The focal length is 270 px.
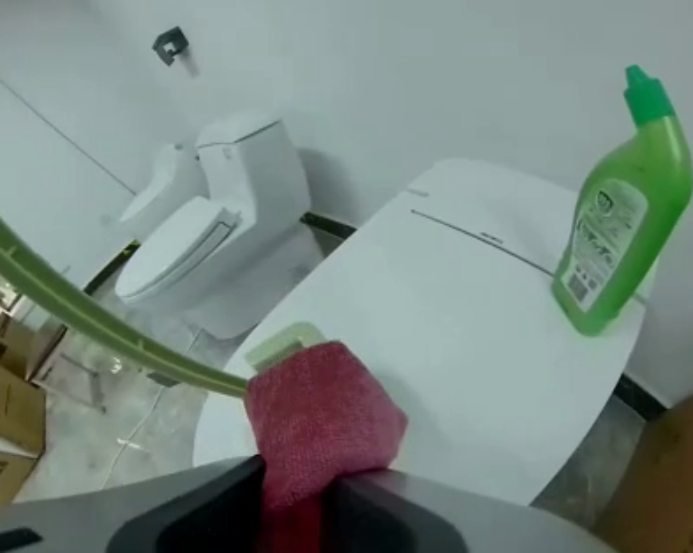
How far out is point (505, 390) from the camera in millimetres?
225

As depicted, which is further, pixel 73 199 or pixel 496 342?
pixel 73 199

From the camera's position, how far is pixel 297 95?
769 millimetres

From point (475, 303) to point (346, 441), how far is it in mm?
255

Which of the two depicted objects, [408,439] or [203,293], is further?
[203,293]

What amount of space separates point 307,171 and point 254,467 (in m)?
1.046

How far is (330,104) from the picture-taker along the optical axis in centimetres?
71.7

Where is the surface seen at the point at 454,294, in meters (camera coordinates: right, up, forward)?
(0.124, -0.019, 0.308)

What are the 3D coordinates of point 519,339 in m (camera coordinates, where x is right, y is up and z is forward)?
(0.178, -0.056, 0.252)

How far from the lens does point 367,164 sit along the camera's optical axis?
79.7 cm

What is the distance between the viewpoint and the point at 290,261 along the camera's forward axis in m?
1.005

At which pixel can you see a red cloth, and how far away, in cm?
(320, 423), 8.5 cm

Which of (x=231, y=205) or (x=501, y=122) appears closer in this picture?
(x=501, y=122)

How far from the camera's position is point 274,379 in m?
0.097

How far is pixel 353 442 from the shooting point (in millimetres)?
84

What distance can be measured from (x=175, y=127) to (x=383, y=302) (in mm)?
2096

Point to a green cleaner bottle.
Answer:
[625,212]

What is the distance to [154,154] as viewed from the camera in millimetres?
1627

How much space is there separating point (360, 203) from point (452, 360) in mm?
769
